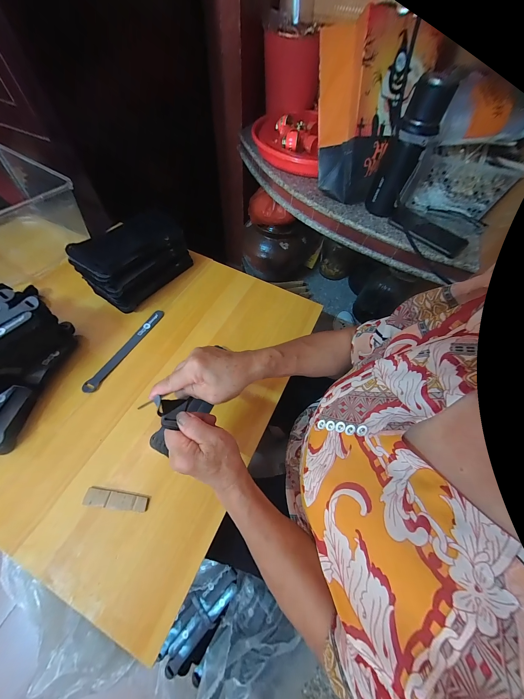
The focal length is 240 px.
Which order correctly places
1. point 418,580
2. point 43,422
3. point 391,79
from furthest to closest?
1. point 391,79
2. point 43,422
3. point 418,580

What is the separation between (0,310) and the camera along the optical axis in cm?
34.5

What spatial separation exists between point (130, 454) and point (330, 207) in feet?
2.267

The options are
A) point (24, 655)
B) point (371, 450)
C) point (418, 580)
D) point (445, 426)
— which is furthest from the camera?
point (24, 655)

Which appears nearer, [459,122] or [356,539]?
[356,539]

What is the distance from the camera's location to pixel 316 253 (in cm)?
127.5

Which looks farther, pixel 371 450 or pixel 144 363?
pixel 144 363

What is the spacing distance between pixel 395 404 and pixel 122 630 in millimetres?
404

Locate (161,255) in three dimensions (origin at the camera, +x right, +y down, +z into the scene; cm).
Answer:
(-20.9, -19.5, 49.6)

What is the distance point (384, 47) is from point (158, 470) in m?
0.859

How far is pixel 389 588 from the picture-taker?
0.547 ft

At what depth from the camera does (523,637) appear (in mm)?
115

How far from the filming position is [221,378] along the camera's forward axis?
275mm

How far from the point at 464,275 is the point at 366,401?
1.614 ft

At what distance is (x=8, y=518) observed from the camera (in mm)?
326

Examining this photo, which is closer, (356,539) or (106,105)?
(356,539)

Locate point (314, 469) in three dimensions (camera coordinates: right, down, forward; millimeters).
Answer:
(57, 129, 257)

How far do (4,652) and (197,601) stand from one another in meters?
0.619

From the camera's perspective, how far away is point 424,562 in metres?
0.153

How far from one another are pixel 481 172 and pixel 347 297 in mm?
700

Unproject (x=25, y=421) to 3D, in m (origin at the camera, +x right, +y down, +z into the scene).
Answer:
(-0.383, 0.117, 0.387)

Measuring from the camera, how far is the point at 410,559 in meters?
0.160

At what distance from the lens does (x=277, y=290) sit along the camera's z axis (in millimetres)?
562
